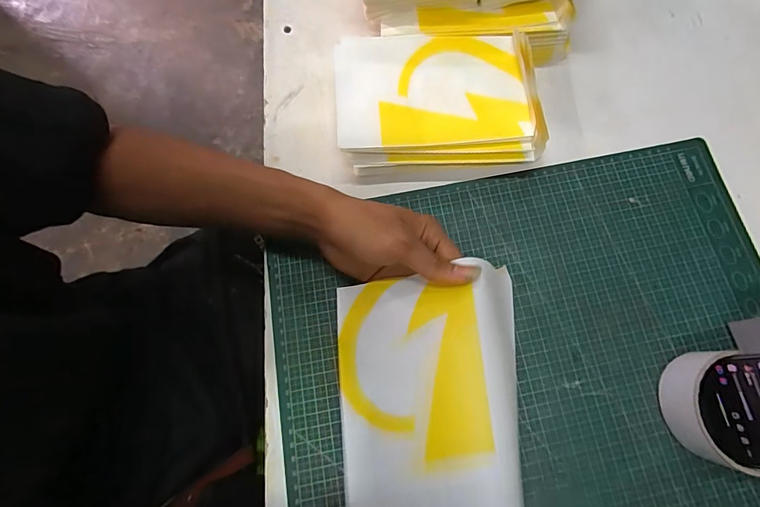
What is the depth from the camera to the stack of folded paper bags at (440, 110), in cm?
40.2
